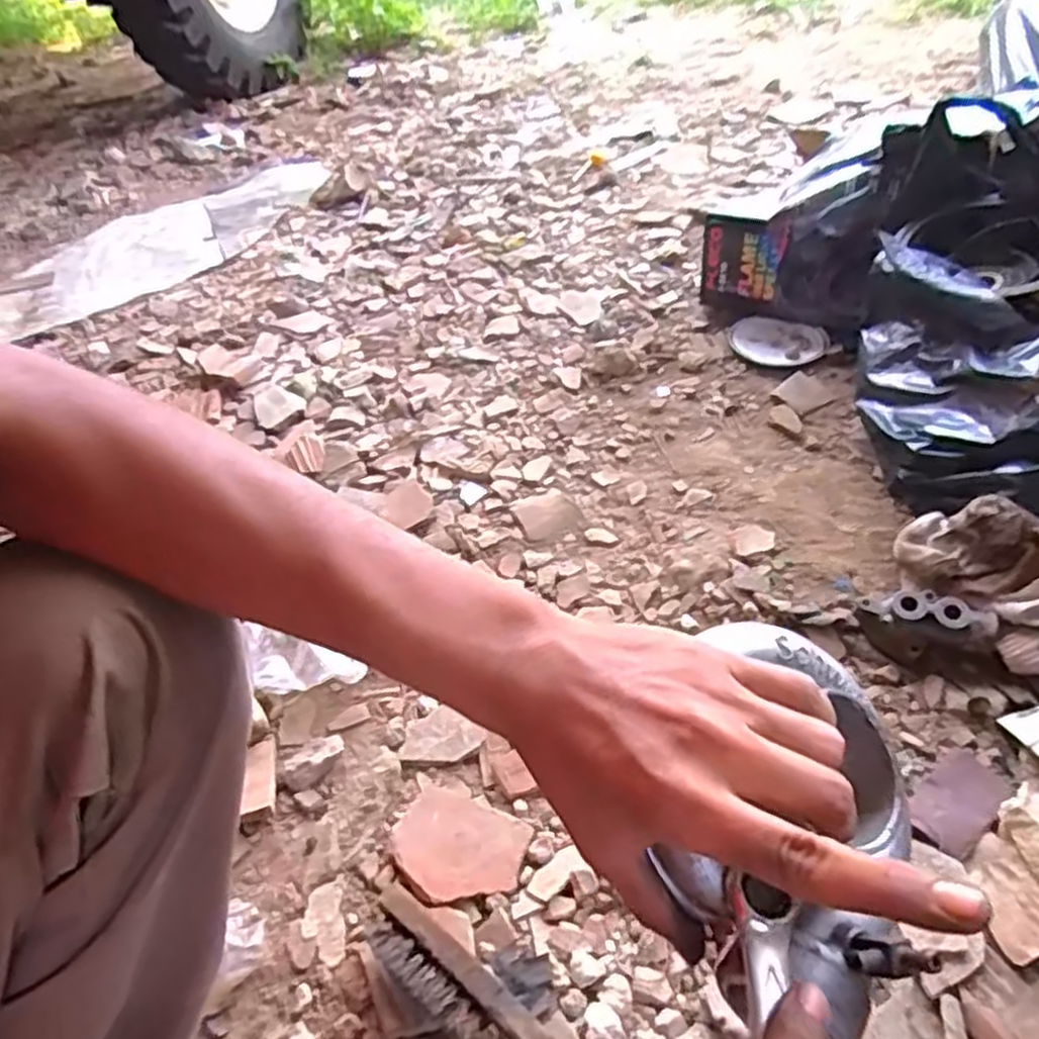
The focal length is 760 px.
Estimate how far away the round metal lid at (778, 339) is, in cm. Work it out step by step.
Edge pixels: (726, 335), (828, 351)
Real span ≈ 15.1 cm
Span in the image = √((828 − 726)² + (351 − 335)²) = 103 px
Depth = focal length × real span ÷ span in the image = 760 × 15.1 ÷ 103 = 111.4 cm
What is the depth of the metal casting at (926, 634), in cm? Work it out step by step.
Edge pixels: (854, 612), (995, 648)
Real span ≈ 14.2 cm
Span in the image = √((995 − 854)² + (648 − 612)²) = 146 px
Depth = focal length × real span ÷ span in the image = 760 × 14.2 ÷ 146 = 73.9 cm
